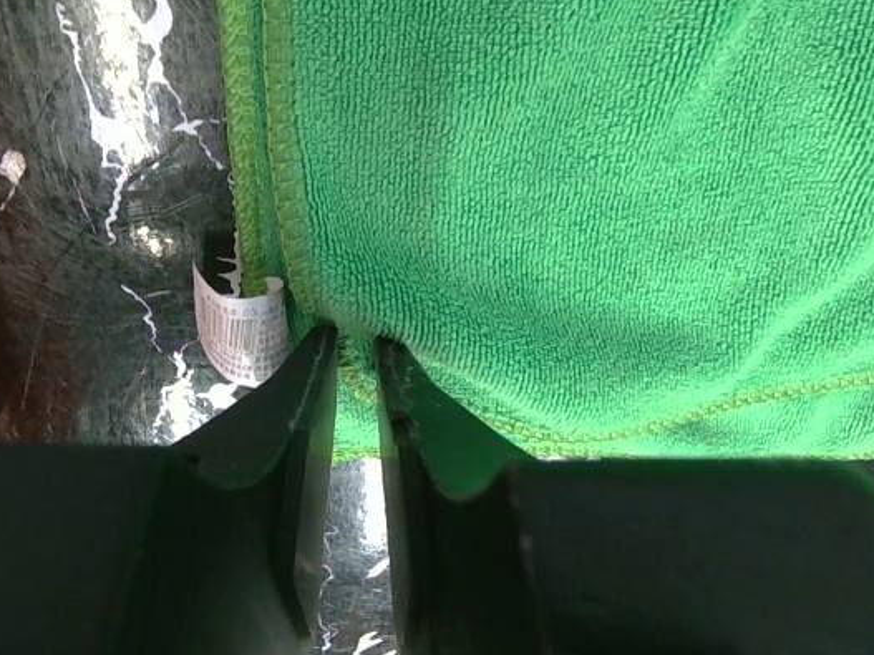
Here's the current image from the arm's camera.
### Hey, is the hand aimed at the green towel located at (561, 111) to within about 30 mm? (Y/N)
N

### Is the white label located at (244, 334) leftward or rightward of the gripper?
left

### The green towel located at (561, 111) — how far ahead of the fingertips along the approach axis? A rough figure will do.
2 cm

